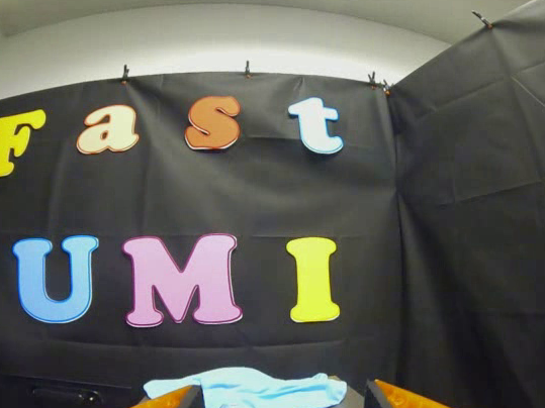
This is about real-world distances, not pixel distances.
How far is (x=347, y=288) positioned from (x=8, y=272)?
1.176 m

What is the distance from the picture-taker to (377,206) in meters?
1.183

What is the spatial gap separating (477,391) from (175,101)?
1549 mm

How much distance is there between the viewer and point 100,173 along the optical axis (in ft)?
3.471

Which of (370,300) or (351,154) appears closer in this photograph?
(370,300)

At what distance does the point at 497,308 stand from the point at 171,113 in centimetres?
132.7

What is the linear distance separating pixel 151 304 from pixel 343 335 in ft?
2.039

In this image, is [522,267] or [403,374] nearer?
[522,267]

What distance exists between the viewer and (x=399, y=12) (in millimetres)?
2243

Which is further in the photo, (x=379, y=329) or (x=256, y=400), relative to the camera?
(x=379, y=329)

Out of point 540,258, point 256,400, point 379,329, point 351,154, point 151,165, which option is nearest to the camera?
point 256,400

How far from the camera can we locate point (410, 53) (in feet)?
6.929

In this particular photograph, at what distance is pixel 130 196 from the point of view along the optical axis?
104.5 centimetres

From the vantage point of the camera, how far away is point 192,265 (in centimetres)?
98.7

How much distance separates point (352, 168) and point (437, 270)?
1.753ft

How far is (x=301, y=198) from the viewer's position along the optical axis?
45.13 inches

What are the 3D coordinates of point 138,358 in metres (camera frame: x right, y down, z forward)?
(-0.413, 0.512, 0.831)

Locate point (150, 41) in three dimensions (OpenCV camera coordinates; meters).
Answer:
(-0.695, -1.090, 1.592)

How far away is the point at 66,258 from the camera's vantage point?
0.913m

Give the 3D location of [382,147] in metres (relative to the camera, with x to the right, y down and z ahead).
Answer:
(0.444, -0.274, 1.291)

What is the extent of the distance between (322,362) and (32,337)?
0.961 m

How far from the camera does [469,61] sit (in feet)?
3.055

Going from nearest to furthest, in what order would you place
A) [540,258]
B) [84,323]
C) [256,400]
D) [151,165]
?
1. [256,400]
2. [540,258]
3. [84,323]
4. [151,165]
